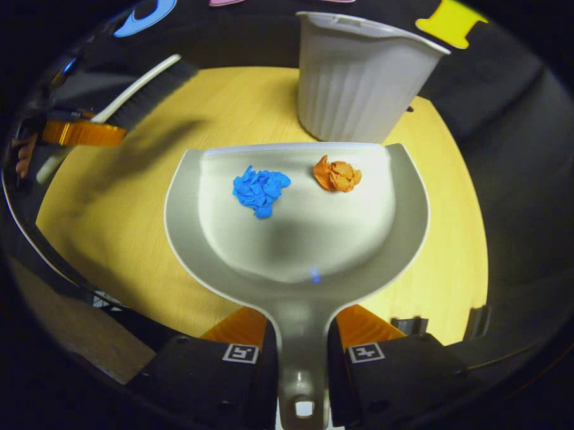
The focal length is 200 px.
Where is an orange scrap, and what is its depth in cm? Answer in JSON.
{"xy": [338, 174], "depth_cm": 17.1}
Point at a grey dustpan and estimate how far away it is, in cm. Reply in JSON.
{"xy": [299, 252], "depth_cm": 16.0}
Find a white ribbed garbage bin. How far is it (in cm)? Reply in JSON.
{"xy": [359, 85], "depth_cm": 18.9}
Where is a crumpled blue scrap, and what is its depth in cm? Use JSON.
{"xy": [260, 189], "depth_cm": 17.7}
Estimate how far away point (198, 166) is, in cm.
18.5
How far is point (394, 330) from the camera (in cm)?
7.8
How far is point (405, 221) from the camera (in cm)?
14.3
